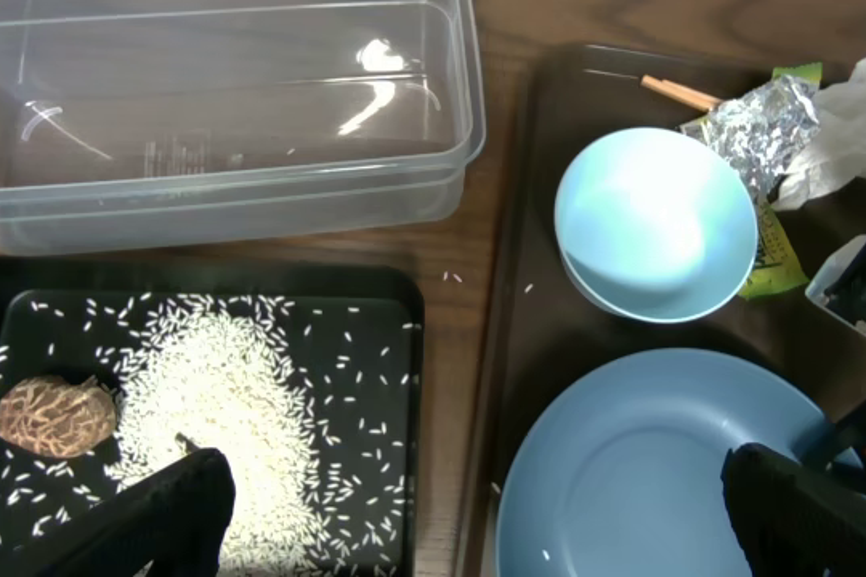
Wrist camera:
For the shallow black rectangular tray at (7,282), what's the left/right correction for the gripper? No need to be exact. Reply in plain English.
Laterally, the shallow black rectangular tray at (7,282) lies away from the gripper tips by 29 cm to the left.

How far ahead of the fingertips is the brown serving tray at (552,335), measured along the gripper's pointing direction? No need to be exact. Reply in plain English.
In the pointing direction, the distance still to close between the jaws and the brown serving tray at (552,335) is 21 cm.

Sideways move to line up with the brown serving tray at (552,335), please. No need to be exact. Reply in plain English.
In the left-right direction, the brown serving tray at (552,335) is displaced from the claw by 5 cm to the right.

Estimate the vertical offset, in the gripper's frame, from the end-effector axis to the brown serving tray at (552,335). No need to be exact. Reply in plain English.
The TCP, moving up or down in the end effector's frame to center on the brown serving tray at (552,335), needs to go 10 cm down.

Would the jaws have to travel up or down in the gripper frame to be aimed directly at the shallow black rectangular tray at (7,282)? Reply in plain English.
In the gripper frame, the vertical direction toward the shallow black rectangular tray at (7,282) is down.

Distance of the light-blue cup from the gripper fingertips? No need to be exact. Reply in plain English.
Measured at the fingertips, my distance to the light-blue cup is 29 cm.

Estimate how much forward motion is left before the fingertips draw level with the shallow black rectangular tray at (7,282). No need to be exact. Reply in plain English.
To be level with the shallow black rectangular tray at (7,282), the gripper must still advance 21 cm.

